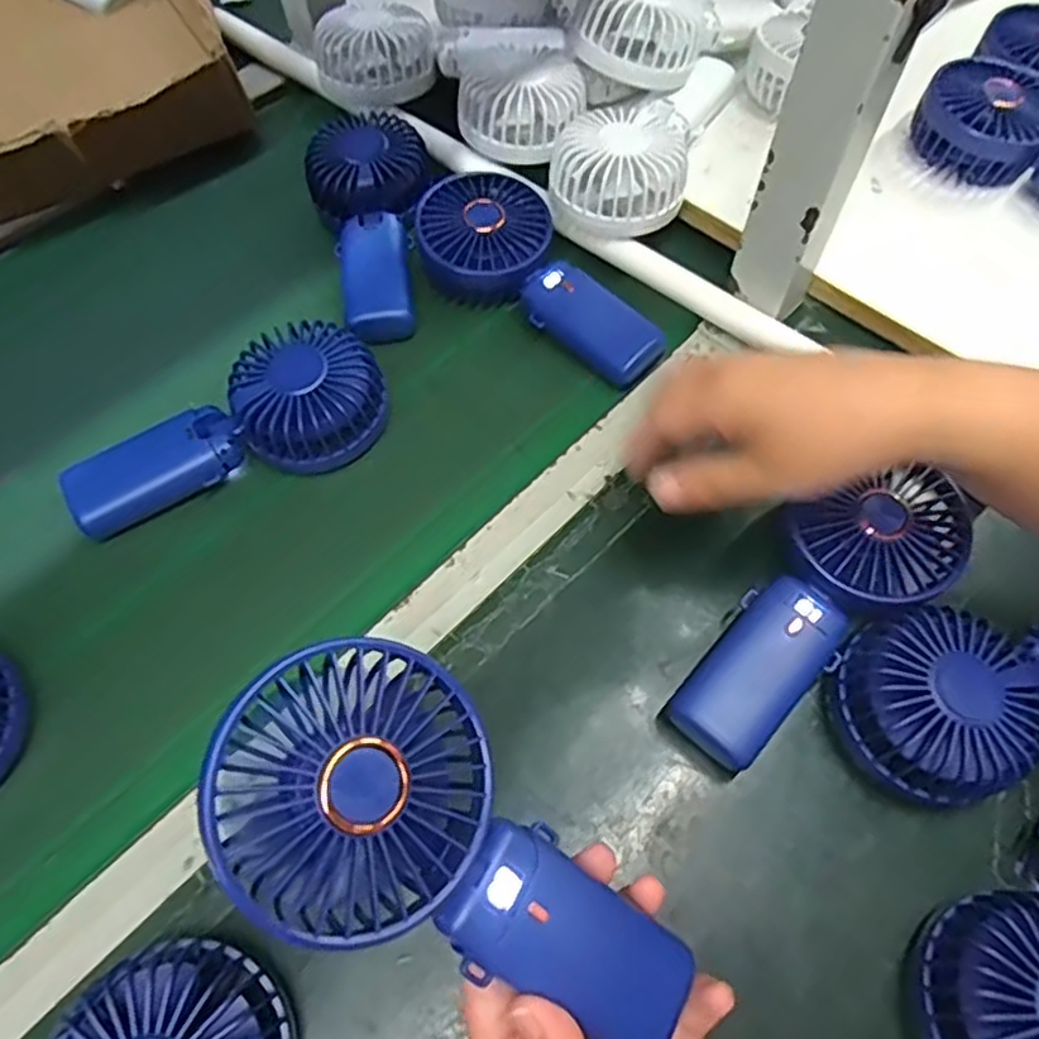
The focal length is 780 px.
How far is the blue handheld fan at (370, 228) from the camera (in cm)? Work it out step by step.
Opposite edges: (344, 115), (406, 340)
Physical span ≈ 15.8 cm
Apparent span = √((406 - 344)² + (340 - 115)²) = 233 px
Depth = focal length · physical span / apparent span = 780 · 15.8 / 233 = 52.9 cm
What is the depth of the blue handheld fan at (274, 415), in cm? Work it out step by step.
Opposite edges: (58, 485), (383, 376)
Physical span ≈ 19.9 cm
Apparent span = √((383 - 58)² + (485 - 376)²) = 343 px
Depth = focal length · physical span / apparent span = 780 · 19.9 / 343 = 45.3 cm
